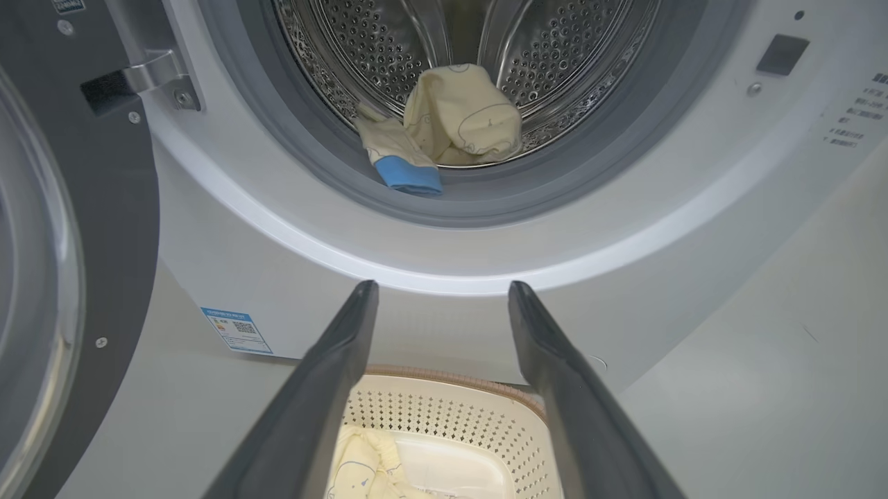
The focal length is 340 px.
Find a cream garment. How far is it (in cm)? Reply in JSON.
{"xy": [460, 115], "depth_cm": 34.2}
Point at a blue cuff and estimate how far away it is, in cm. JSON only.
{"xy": [411, 179], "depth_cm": 29.1}
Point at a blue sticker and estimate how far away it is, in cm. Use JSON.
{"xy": [236, 328], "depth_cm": 39.7}
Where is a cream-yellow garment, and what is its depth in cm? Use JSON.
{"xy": [368, 477], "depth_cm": 37.0}
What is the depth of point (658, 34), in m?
0.230
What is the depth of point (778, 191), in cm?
25.5
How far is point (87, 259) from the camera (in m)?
0.188
